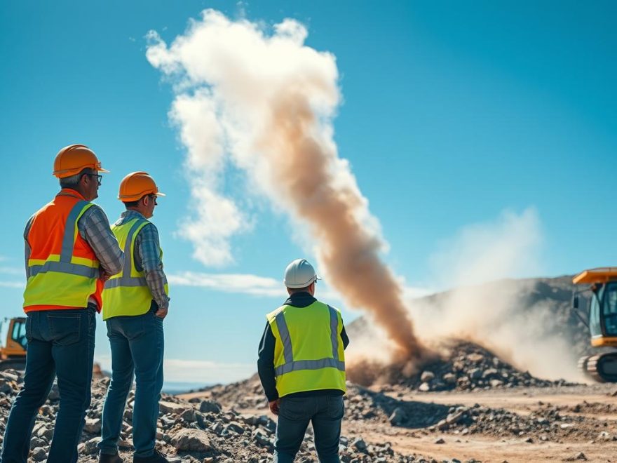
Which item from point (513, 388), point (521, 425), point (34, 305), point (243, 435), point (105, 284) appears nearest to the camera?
point (34, 305)

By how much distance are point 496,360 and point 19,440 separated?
2647 cm

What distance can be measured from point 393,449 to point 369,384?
18.3 meters

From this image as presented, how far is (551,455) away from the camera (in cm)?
975

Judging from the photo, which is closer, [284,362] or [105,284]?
[284,362]

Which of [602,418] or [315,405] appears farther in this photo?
[602,418]

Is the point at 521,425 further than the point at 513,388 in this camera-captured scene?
No

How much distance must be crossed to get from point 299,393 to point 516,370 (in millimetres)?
25077

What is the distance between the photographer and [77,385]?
3.83 metres

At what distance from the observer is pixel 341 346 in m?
4.21

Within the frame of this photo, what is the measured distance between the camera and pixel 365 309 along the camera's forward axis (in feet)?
104

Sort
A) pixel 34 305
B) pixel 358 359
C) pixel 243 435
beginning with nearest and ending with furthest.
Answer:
pixel 34 305 → pixel 243 435 → pixel 358 359

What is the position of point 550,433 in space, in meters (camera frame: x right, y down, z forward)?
(4.64, 3.87, 11.50)

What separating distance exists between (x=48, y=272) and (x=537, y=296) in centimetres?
5158

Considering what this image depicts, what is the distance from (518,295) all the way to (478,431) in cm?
4060

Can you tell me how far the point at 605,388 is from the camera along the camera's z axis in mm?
19125

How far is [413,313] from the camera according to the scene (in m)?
49.2

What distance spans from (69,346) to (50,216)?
2.90 feet

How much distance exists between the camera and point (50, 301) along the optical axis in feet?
12.6

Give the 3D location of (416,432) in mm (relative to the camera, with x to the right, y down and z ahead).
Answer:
(2560, 4777, 14250)

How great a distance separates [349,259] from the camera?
30891 millimetres

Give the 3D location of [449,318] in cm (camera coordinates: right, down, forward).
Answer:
(955, 590, 4050)

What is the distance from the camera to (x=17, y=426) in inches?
153
